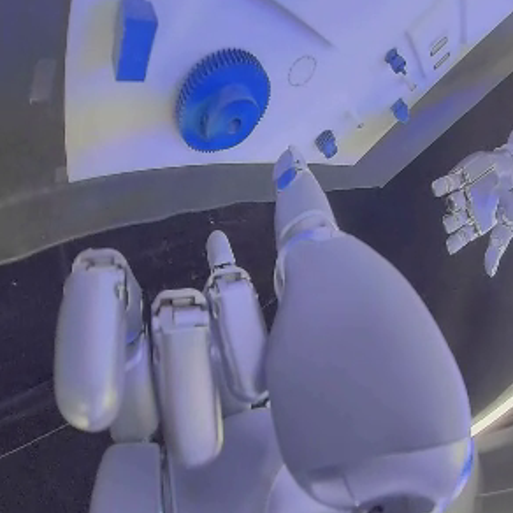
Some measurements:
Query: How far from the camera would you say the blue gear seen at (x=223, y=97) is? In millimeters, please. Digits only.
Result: 113
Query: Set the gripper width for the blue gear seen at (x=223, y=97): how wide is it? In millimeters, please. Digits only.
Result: 56
